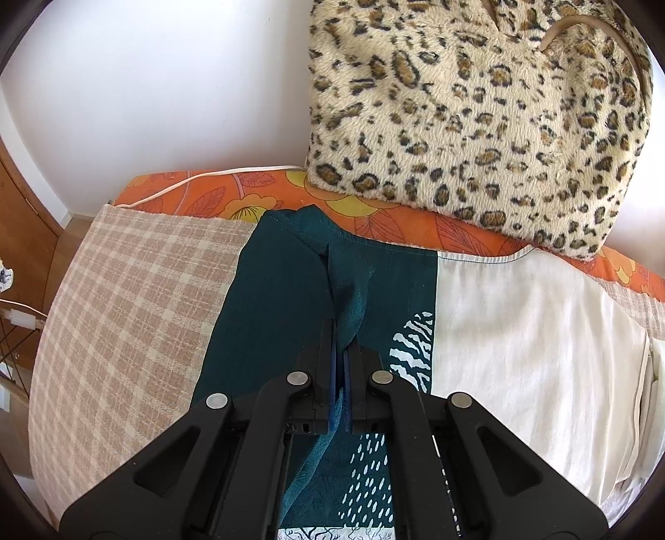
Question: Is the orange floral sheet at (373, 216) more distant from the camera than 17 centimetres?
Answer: yes

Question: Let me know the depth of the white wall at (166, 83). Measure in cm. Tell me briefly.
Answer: Roughly 25 centimetres.

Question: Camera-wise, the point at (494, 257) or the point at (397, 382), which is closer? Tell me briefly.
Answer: Closer: the point at (397, 382)

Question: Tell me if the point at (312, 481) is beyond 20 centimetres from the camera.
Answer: no

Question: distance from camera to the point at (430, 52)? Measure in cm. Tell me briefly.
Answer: Approximately 14 centimetres.

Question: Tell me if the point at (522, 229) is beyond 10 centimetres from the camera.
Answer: yes

